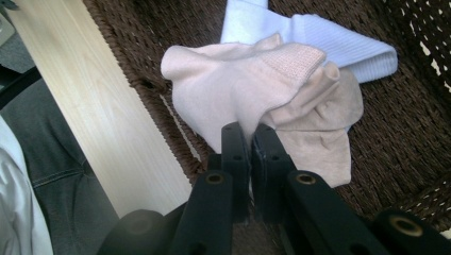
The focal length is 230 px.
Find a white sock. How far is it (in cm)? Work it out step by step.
Position in the image: (330, 43)
Edges: (225, 16), (397, 65)
Size in pixels = sqrt((397 - 225)**2 + (65 - 16)**2) = 179 px
Physical size ~ 19.2 cm
Depth = focal length * physical size / size in pixels = 230 * 19.2 / 179 = 24.7 cm
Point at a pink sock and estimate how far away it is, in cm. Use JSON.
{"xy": [239, 90], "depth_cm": 12.6}
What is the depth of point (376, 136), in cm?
25.6
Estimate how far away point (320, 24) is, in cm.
24.3
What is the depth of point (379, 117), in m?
0.256
